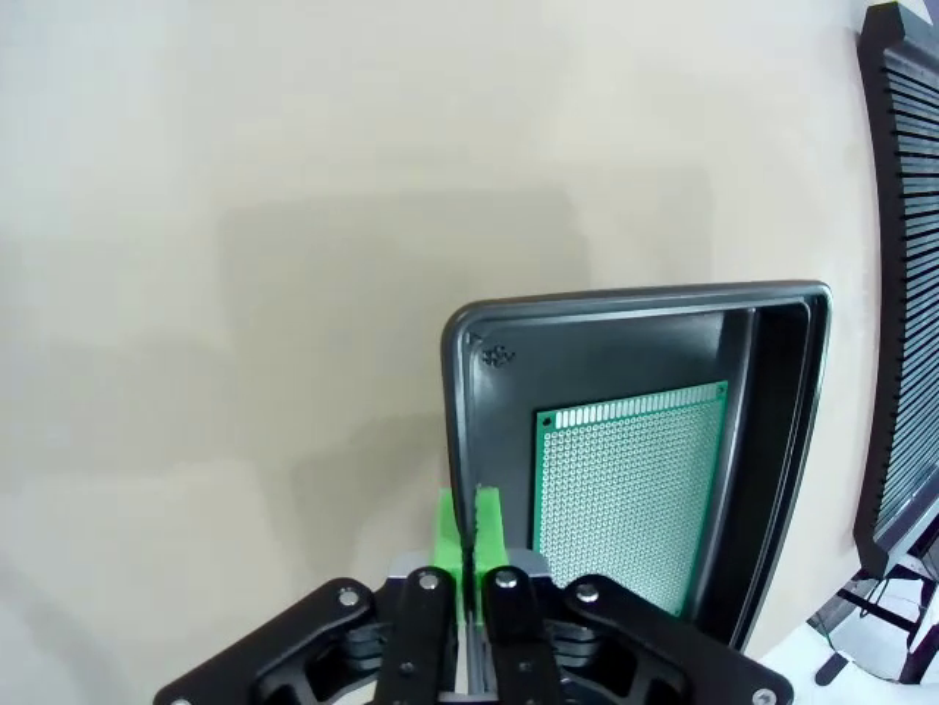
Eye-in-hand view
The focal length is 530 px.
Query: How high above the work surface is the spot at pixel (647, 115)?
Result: approximately 0 mm
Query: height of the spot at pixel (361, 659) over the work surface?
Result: approximately 104 mm
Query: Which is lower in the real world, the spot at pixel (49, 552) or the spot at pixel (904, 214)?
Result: the spot at pixel (49, 552)
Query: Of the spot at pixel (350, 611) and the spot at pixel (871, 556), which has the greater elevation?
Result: the spot at pixel (350, 611)
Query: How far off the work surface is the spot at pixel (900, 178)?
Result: approximately 22 mm
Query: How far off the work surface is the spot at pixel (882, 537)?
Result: approximately 29 mm
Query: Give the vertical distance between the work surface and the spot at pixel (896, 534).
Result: approximately 38 mm
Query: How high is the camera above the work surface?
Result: approximately 183 mm
